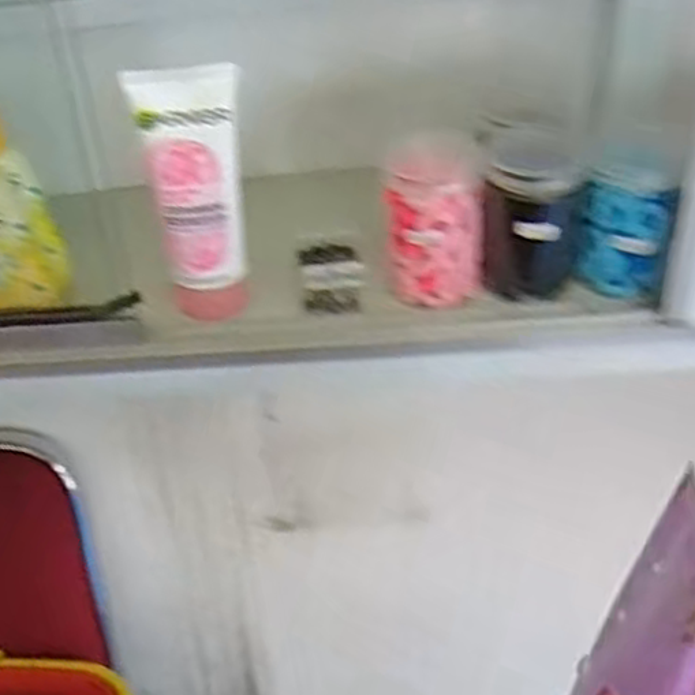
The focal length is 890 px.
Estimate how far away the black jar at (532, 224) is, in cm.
50.8
